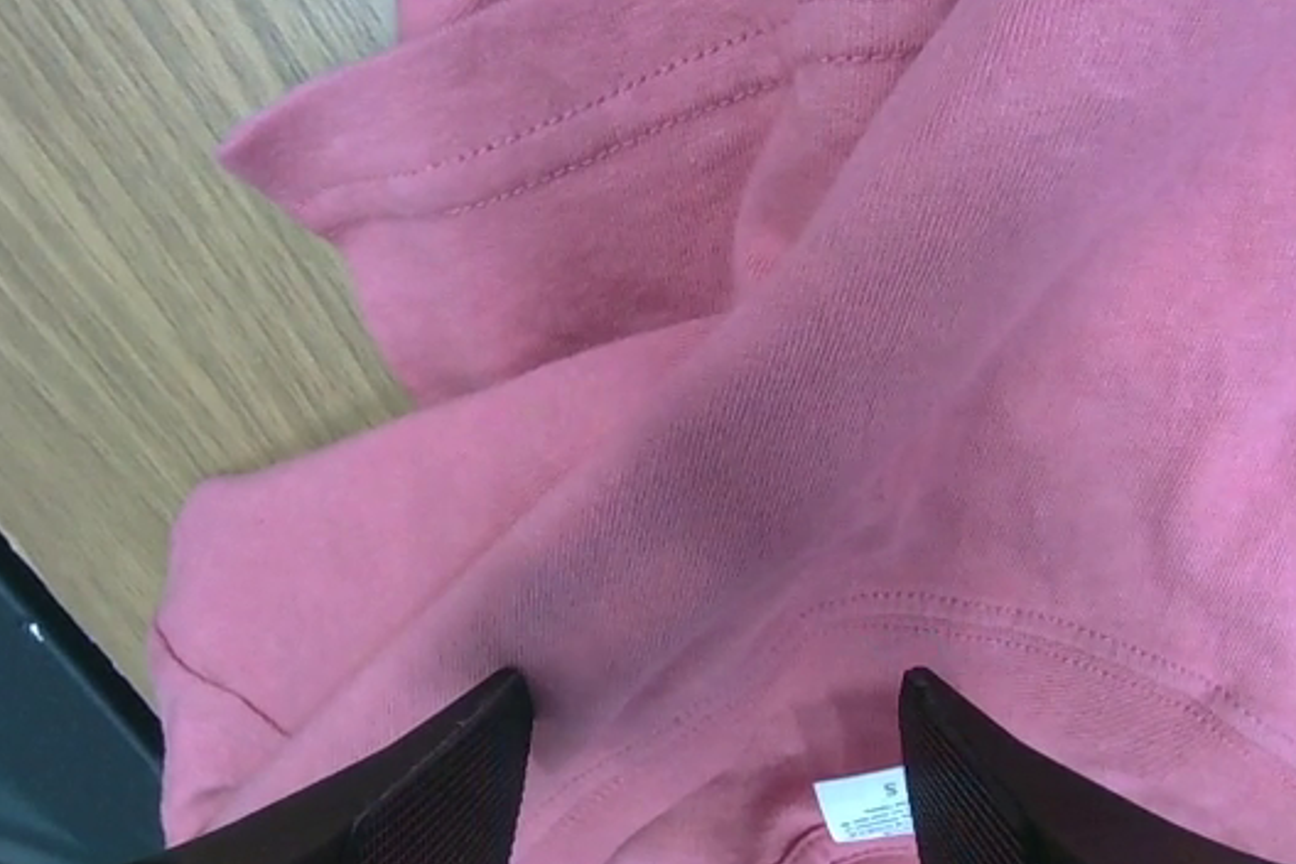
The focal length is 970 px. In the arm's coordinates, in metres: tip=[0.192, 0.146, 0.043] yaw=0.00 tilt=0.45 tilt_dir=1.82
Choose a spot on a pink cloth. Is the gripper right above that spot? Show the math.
Pink cloth: at (1039, 335)
Going straight down, the gripper lands at: (717, 659)
Gap right in the image ≈ 0.046 m
Gap up in the image ≈ 0.052 m
Image right, in the arm's axes = (cos(yaw), sin(yaw)) = (cos(0.00), sin(0.00)) = (1.000, 0.000)
Image up, in the arm's axes = (-sin(yaw), cos(yaw)) = (0.000, 1.000)
Move = gap right × image right + gap up × image up = 0.046 × (1.000, 0.000) + 0.052 × (0.000, 1.000) = (0.046, 0.052) m
Goal = tip + move = (0.192, 0.146) + (0.046, 0.052) = (0.238, 0.198) m
Length of the move = √(0.046² + 0.052²) = 0.069 m
Lined up (within 0.02 m)? 0.069 ≥ 0.02, so no
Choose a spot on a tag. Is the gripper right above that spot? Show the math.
Tag: at (870, 803)
Going straight down, the gripper lands at: (717, 659)
Gap right in the image ≈ 0.026 m
Gap up in the image ≈ -0.036 m
Image right, in the arm's axes = (cos(yaw), sin(yaw)) = (cos(0.00), sin(0.00)) = (1.000, 0.000)
Image up, in the arm's axes = (-sin(yaw), cos(yaw)) = (0.000, 1.000)
Move = gap right × image right + gap up × image up = 0.026 × (1.000, 0.000) + (-0.036) × (0.000, 1.000) = (0.026, -0.036) m
Goal = tip + move = (0.192, 0.146) + (0.026, -0.036) = (0.218, 0.110) m
Length of the move = √(0.026² + (-0.036)²) = 0.044 m
Lined up (within 0.02 m)? 0.044 ≥ 0.02, so no
